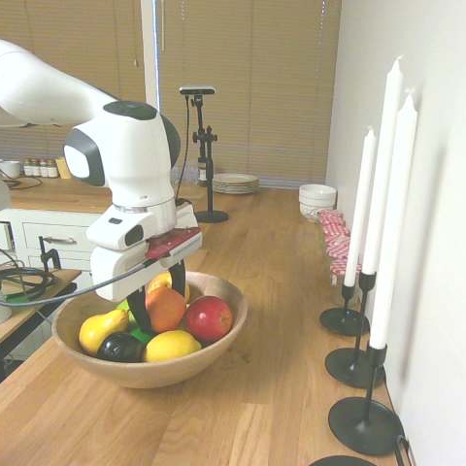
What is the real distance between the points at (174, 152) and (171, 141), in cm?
2.0
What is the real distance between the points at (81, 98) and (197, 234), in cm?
31.4
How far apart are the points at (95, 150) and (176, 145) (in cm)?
14.3
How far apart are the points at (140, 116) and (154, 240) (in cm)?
17.5
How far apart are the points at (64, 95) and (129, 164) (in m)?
0.275
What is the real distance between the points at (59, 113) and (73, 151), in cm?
19.0
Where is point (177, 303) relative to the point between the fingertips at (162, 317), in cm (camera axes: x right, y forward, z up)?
2.0, 2.2, 2.1
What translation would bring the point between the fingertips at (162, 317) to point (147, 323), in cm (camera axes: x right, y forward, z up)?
-1.2, -4.6, 0.1
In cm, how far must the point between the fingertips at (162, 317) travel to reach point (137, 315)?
6.2
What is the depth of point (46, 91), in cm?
63.9
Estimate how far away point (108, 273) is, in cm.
50.7
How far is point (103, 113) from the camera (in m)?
0.491
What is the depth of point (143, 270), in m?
0.564
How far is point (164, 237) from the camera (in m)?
0.570
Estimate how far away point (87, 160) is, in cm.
52.0
